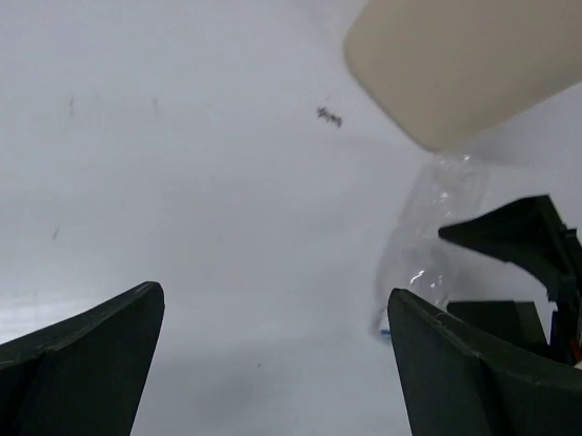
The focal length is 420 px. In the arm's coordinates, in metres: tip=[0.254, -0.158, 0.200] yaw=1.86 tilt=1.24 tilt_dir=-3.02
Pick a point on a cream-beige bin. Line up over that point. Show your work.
Cream-beige bin: pixel (480, 56)
Where the gripper would land: (171, 339)
Gap right in the picture ≈ 0.212 m
Gap up in the picture ≈ 0.239 m
Picture right, in the arm's axes = (cos(yaw), sin(yaw)) = (cos(1.86), sin(1.86)) = (-0.285, 0.958)
Picture up, in the arm's axes = (-sin(yaw), cos(yaw)) = (-0.958, -0.285)
Move = gap right × picture right + gap up × picture up = 0.212 × (-0.285, 0.958) + 0.239 × (-0.958, -0.285) = (-0.289, 0.135) m
Target = tip + move = (0.254, -0.158) + (-0.289, 0.135) = (-0.035, -0.023) m
Length of the move = √((-0.289)² + 0.135²) = 0.319 m
Lined up before moving (within 0.02 m)? 0.319 ≥ 0.02, so no
